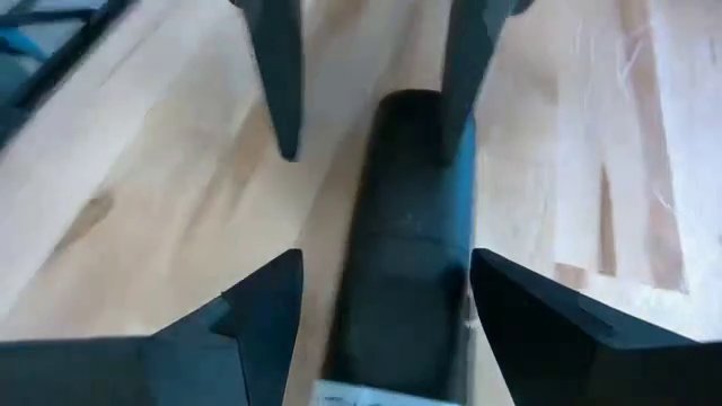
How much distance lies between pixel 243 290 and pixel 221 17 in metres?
0.177

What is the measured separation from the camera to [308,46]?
18.6 cm

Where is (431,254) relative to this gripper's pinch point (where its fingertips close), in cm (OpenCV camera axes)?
(1.1, -0.3, 0.2)

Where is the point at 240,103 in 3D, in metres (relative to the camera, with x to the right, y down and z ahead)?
(-0.055, -0.046, 0.169)

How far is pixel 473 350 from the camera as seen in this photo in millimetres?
115

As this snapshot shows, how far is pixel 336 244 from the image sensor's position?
134mm

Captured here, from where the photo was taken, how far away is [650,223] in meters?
0.136

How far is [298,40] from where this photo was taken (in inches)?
4.37

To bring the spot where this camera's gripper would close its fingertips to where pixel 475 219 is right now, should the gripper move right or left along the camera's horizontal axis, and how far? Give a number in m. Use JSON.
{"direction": "right", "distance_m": 0.033}

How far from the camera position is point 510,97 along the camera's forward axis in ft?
0.549

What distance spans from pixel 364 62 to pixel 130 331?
0.148 m

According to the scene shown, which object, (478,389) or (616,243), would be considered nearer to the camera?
(478,389)

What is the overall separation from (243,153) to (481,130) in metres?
0.102

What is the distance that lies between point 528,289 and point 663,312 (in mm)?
80

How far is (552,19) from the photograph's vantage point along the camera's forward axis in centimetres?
19.3

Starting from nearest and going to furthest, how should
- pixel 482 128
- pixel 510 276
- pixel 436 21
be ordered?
1. pixel 510 276
2. pixel 482 128
3. pixel 436 21

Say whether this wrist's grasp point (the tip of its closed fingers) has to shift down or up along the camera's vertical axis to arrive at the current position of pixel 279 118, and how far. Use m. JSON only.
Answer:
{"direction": "up", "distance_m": 0.044}

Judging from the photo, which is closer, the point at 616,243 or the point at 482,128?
the point at 616,243

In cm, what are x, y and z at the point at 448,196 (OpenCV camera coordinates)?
(2.9, -0.2, 12.1)

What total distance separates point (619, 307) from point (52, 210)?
0.211 metres

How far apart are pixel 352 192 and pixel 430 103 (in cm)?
4.5

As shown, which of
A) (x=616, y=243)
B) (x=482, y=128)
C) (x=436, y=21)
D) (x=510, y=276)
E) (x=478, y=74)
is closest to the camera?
(x=510, y=276)

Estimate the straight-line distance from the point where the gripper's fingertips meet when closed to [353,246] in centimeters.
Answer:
1.5

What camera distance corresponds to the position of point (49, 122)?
0.165m

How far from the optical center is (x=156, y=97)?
0.171m

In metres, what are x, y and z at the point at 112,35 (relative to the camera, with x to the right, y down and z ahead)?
(-0.132, -0.089, 0.193)
